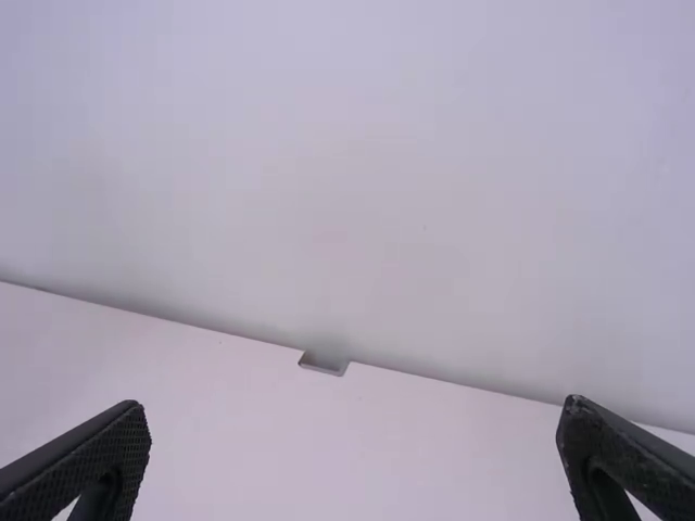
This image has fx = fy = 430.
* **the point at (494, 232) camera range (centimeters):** 45
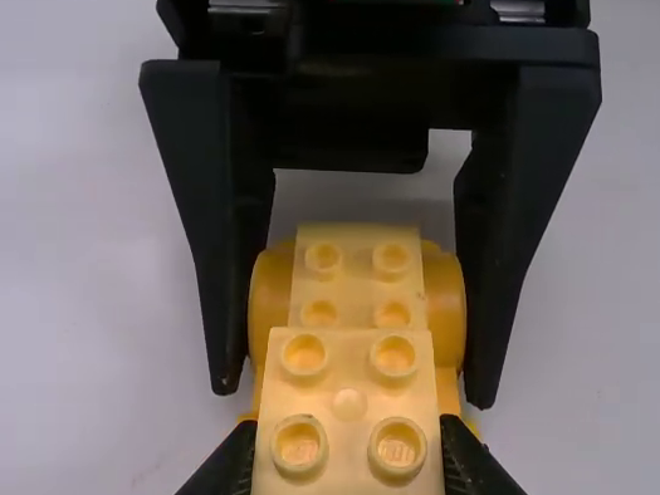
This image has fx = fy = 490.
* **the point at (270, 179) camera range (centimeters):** 15
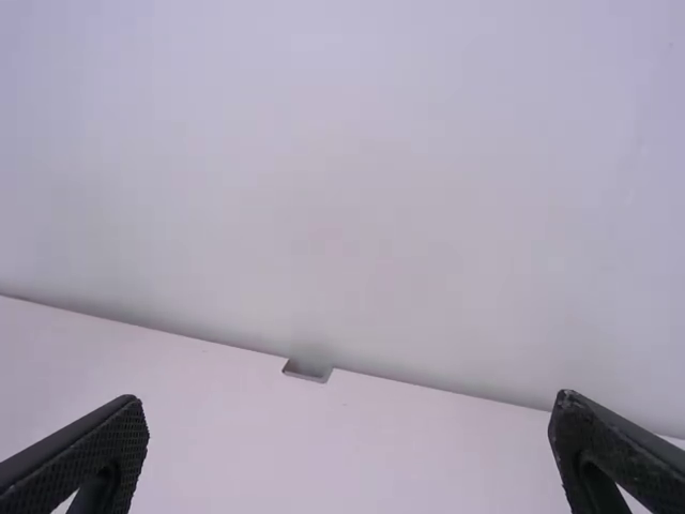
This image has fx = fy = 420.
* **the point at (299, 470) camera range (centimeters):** 43
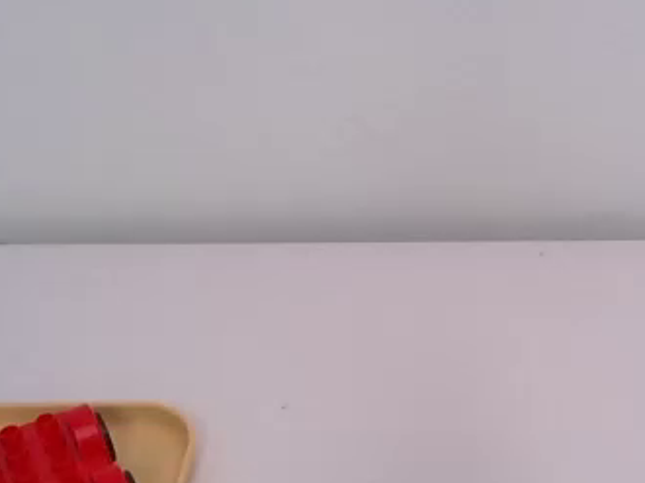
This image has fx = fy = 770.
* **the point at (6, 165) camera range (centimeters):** 59
